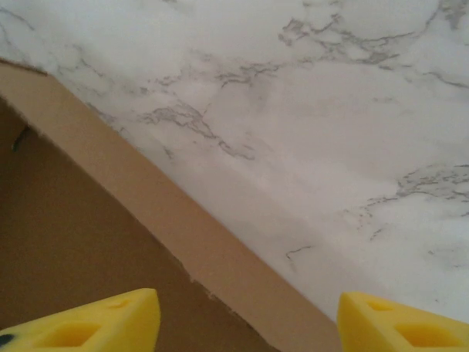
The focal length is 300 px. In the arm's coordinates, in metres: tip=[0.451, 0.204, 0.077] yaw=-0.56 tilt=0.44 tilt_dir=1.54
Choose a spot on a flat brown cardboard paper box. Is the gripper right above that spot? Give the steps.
Flat brown cardboard paper box: pixel (69, 255)
Spot straight below the gripper: (277, 252)
Offset right in the picture: about -0.121 m
Offset up in the picture: about -0.008 m
Picture right, in the arm's axes = (cos(yaw), sin(yaw)) = (cos(-0.56), sin(-0.56)) = (0.847, -0.531)
Picture up, in the arm's axes = (-sin(yaw), cos(yaw)) = (0.531, 0.847)
Move = offset right * picture right + offset up * picture up = -0.121 * (0.847, -0.531) + (-0.008) * (0.531, 0.847) = (-0.107, 0.057) m
Goal = tip + move = (0.451, 0.204) + (-0.107, 0.057) = (0.344, 0.261) m
Length of the move = sqrt((-0.107)^2 + 0.057^2) = 0.121 m
Lined up (within 0.02 m)? 0.121 >= 0.02, so no
